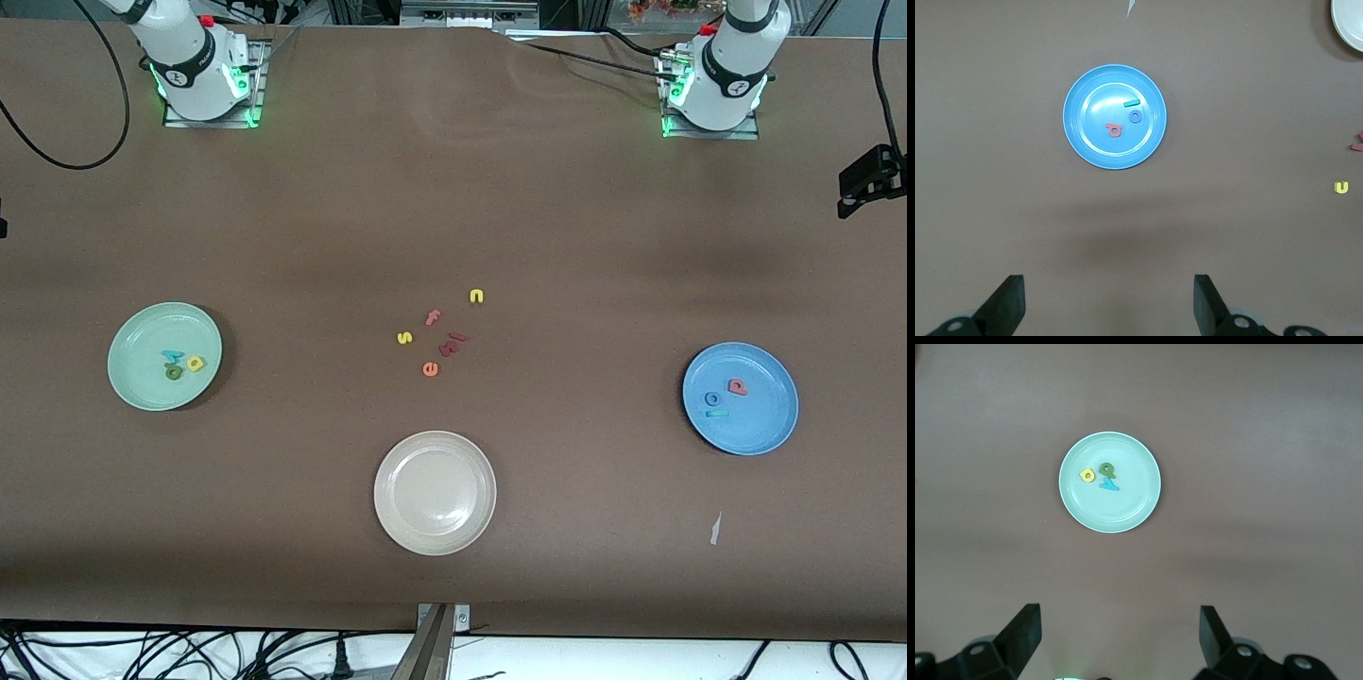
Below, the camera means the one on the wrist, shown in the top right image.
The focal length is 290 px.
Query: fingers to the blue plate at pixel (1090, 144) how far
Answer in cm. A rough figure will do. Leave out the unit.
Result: 43
